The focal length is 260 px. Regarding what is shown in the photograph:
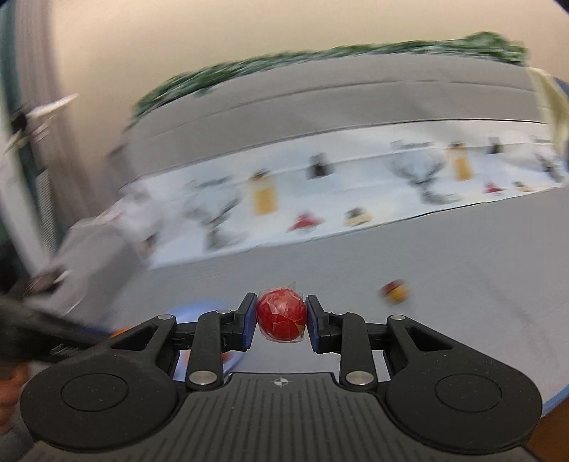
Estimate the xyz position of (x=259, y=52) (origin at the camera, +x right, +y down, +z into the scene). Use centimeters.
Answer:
(-8.0, -62.7, 73.5)

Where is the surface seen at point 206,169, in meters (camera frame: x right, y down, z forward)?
(-0.221, -0.200, 0.734)

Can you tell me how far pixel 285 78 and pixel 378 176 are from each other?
384 millimetres

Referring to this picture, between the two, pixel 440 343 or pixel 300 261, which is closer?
pixel 440 343

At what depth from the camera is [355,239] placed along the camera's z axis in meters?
0.595

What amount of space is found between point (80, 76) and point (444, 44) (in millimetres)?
1446

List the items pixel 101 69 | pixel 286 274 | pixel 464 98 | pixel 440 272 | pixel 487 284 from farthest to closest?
pixel 101 69 > pixel 464 98 > pixel 286 274 > pixel 440 272 > pixel 487 284

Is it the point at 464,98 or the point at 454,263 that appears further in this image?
the point at 464,98

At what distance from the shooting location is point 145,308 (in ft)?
1.732

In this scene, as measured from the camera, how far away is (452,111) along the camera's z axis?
24.23 inches

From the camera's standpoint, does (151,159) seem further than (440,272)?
Yes

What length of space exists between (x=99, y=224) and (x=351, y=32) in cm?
97.7

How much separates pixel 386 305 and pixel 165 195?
0.655m

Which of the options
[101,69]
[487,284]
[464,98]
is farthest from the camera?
[101,69]

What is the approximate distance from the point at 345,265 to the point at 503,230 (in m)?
0.404

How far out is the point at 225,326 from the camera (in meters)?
0.099

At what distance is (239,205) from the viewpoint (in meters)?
0.741

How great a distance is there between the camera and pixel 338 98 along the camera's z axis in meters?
0.653

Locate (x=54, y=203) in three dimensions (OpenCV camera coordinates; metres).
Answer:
(-0.890, -0.140, 0.749)

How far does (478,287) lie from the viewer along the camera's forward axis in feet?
1.213

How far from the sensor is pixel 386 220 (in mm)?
633

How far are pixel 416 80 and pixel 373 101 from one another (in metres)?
0.166

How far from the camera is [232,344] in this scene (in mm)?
96
